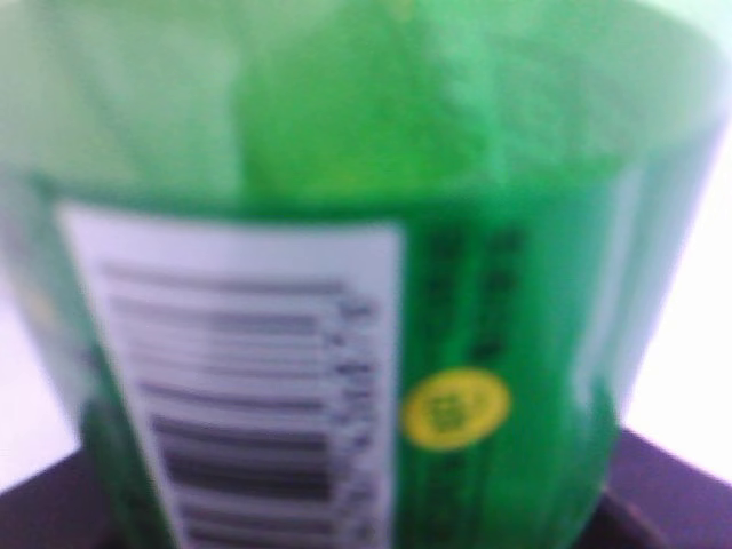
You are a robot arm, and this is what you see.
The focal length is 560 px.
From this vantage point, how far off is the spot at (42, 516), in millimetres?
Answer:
Maybe 61 millimetres.
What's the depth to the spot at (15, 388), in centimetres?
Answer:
About 17.0 centimetres.
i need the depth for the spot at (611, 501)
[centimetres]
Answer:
The spot at (611, 501) sits about 6.2 centimetres away.
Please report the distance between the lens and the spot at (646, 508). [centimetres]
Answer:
That's 6.1 centimetres.
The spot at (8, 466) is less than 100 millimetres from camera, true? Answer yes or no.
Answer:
no
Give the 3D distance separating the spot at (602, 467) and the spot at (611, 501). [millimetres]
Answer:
Straight line: 8 millimetres.
